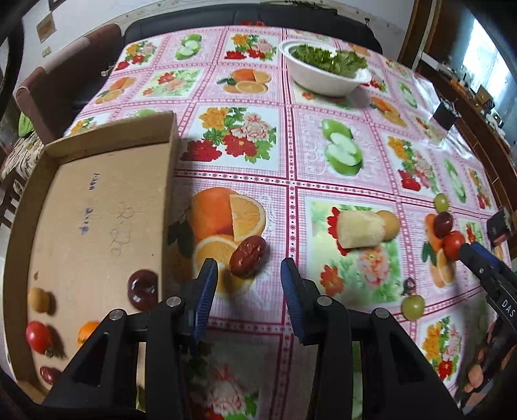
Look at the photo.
Q1. Quick check: width of the red date near (247, 256)? Roughly is fine.
A1. 20 mm

Q2. Tell me how long the red date near (247, 256) is, end to end.
[A] 63 mm [B] 31 mm
A2. B

Q3. Camera distance of the dark plum near (142, 289)?
[A] 103 mm [B] 223 mm [C] 152 mm
A3. A

Q4. Report the point-to-point distance between the cardboard tray near (97, 206) and the dark plum near (142, 289).
[A] 52 mm [B] 217 mm [C] 106 mm [D] 442 mm
A4. C

